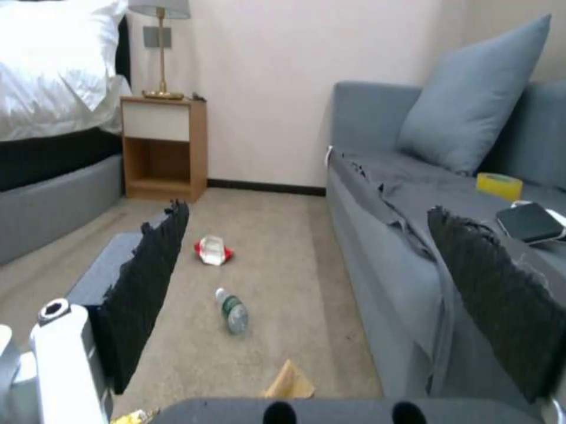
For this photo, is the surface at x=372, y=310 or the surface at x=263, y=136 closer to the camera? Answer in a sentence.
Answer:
The surface at x=372, y=310 is nearer.
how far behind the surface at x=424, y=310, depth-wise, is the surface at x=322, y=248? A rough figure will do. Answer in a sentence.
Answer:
The gap is 84 centimeters.
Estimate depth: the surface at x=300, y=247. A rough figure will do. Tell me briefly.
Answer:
Roughly 132 centimeters.
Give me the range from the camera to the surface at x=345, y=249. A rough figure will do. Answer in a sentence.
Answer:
The camera is 112 centimeters from the surface at x=345, y=249.
